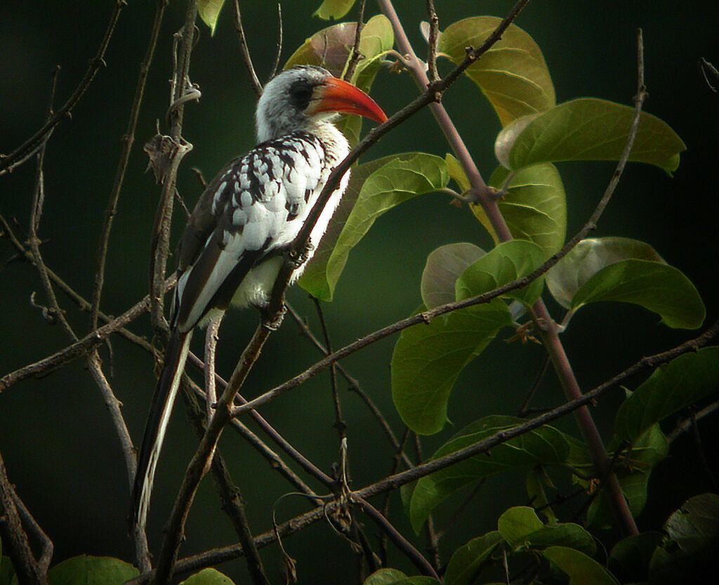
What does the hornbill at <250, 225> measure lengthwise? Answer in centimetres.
40 centimetres.
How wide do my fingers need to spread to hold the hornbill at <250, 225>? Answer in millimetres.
101 millimetres.
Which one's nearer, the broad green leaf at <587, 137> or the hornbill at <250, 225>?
The broad green leaf.
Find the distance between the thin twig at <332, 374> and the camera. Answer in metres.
0.94 metres.
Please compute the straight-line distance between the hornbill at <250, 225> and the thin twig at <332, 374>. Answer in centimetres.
14 centimetres.
